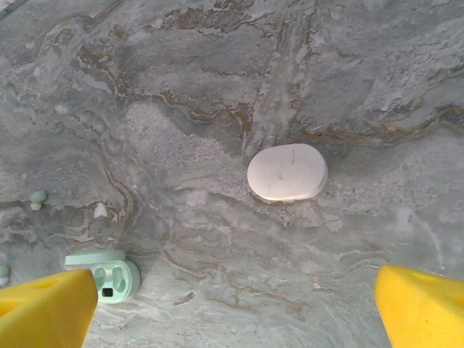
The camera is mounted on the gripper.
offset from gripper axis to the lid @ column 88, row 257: Left: 129 millimeters / down: 101 millimeters.
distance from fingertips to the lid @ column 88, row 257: 206 millimeters.
